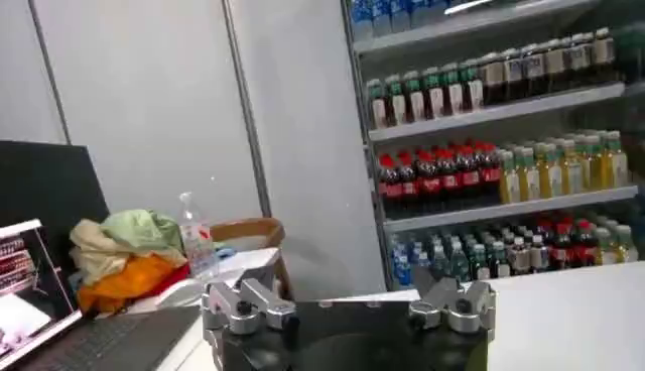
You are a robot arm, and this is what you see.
1. Is the distance from the camera to pixel (465,235) smaller than the distance from the camera to pixel (337,89)? Answer yes or no.
Yes
2. Which one is less deep in the scene, pixel (618,328) or pixel (328,95)?
Pixel (618,328)
3. what depth is pixel (385,209) at
4.5 feet
4. Is pixel (479,158) nearer the camera than pixel (174,211), or is it the reverse?
Pixel (479,158)
